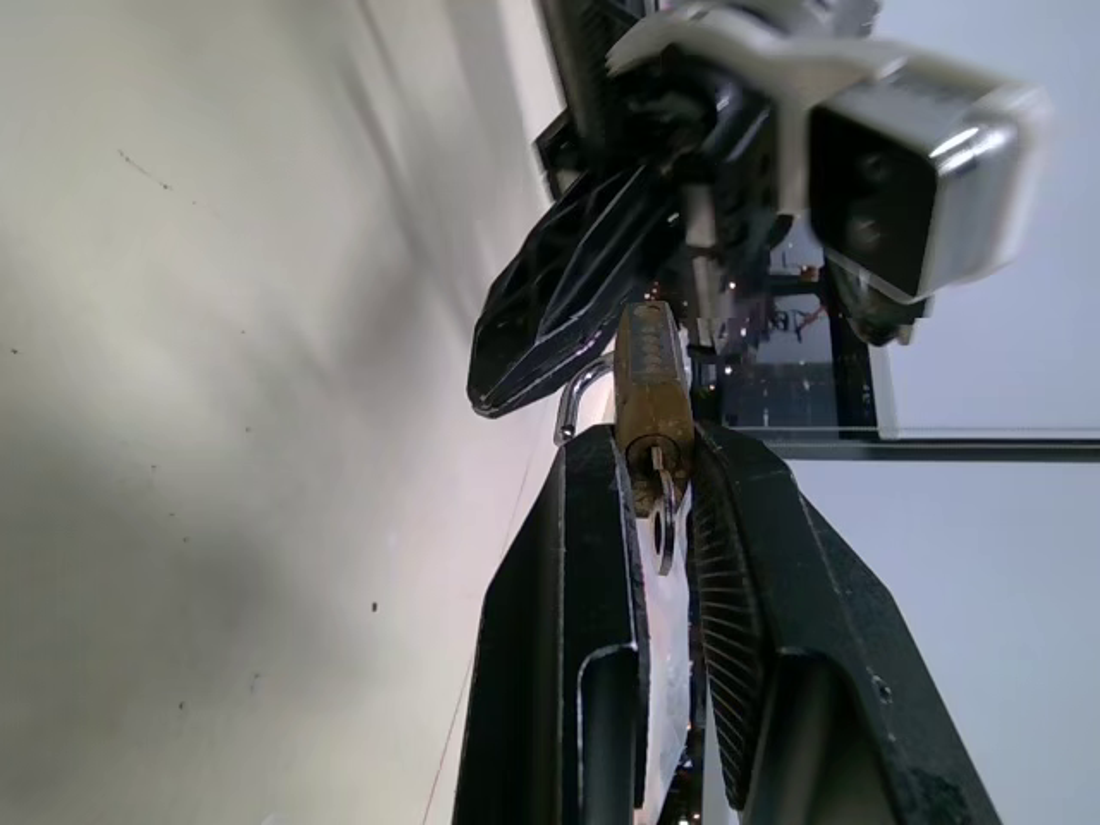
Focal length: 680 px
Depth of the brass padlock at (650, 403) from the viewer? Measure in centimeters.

I'd say 9.7 centimeters.

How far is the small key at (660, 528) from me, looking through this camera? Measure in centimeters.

The depth is 9.6 centimeters.

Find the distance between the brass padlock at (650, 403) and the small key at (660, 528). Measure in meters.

They're about 0.018 meters apart.

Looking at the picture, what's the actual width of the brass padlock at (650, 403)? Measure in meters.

About 0.011 meters.

